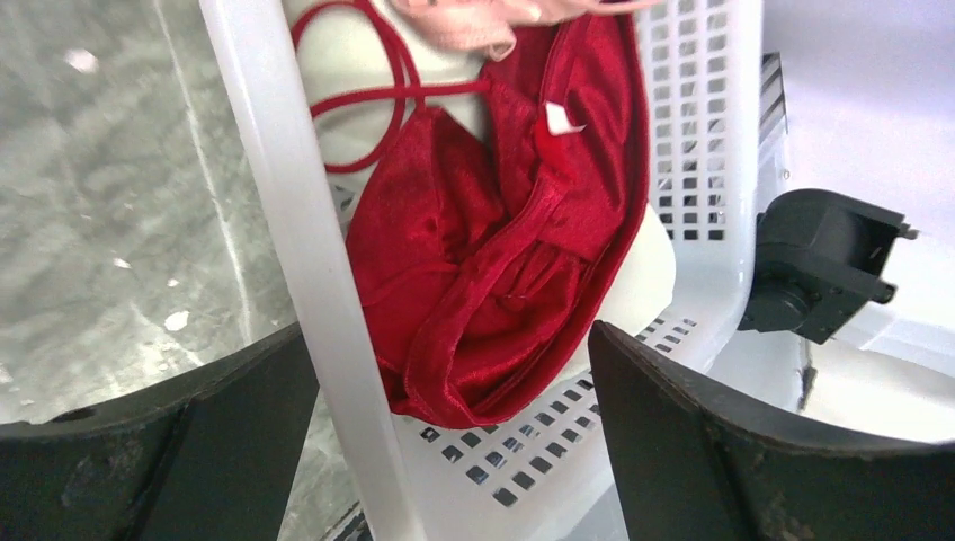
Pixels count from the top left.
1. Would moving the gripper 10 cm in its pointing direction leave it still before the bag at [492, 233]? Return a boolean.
false
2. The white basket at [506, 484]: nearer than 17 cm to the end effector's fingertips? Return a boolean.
true
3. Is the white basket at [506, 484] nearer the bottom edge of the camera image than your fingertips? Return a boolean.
true
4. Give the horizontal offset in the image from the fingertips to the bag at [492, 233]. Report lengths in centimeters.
right by 1.3 cm
